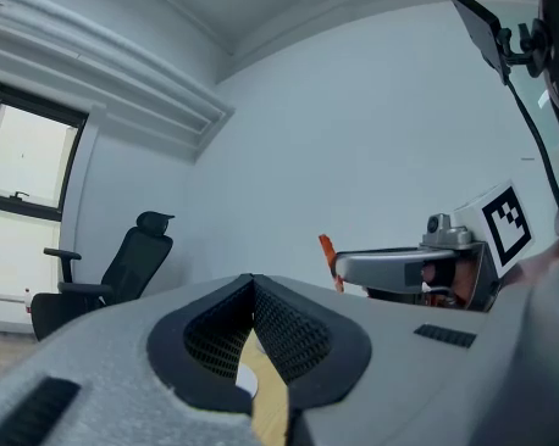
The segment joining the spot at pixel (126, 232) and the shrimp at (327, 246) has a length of 1632 mm.
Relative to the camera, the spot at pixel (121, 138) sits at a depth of 1026 mm.
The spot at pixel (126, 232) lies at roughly 1205 mm from the camera.
